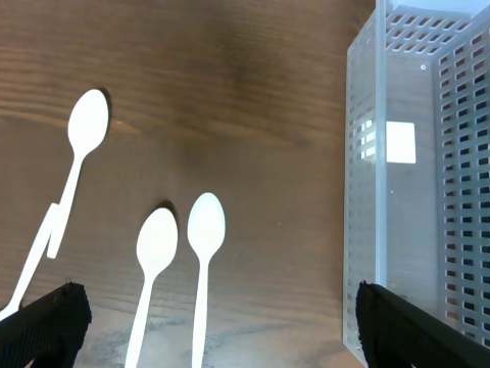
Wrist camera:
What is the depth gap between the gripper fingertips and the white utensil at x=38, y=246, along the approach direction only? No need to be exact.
19 cm
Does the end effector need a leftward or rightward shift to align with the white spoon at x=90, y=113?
left
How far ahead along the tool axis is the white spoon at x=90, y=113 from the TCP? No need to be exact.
26 cm
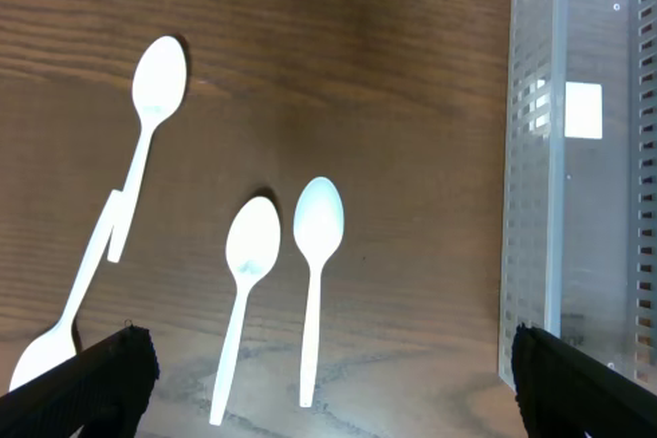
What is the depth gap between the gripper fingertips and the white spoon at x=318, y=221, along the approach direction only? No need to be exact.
21 cm
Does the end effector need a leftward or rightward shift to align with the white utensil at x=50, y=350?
left
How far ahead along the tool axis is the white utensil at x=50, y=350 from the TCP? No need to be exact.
16 cm
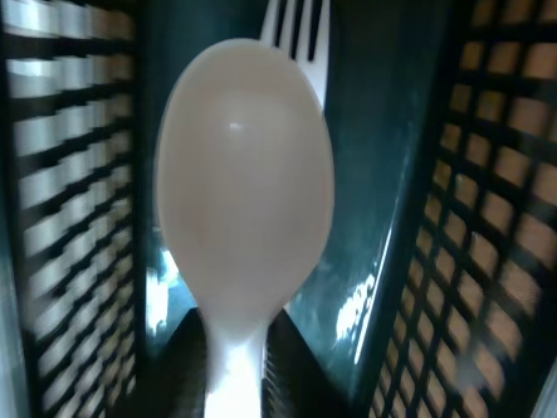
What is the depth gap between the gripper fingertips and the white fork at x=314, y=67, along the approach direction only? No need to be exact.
7 cm
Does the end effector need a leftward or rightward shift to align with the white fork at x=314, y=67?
right
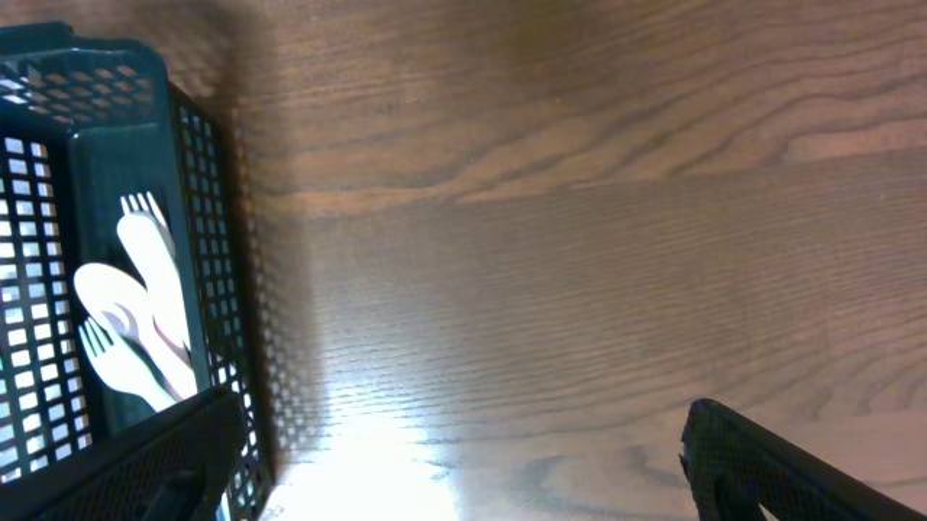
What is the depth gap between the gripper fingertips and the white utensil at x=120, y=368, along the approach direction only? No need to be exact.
16 cm
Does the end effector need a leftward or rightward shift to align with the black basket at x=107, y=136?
left
